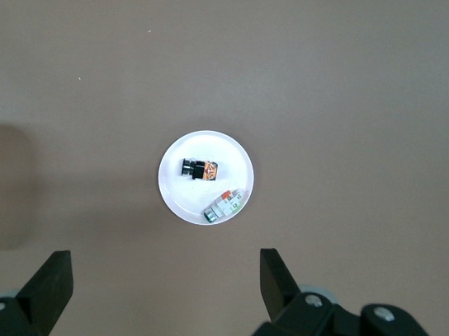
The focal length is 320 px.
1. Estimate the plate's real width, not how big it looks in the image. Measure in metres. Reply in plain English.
Edge to edge, the plate spans 0.19 m.
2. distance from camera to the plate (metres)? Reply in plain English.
The camera is separated from the plate by 0.63 m.
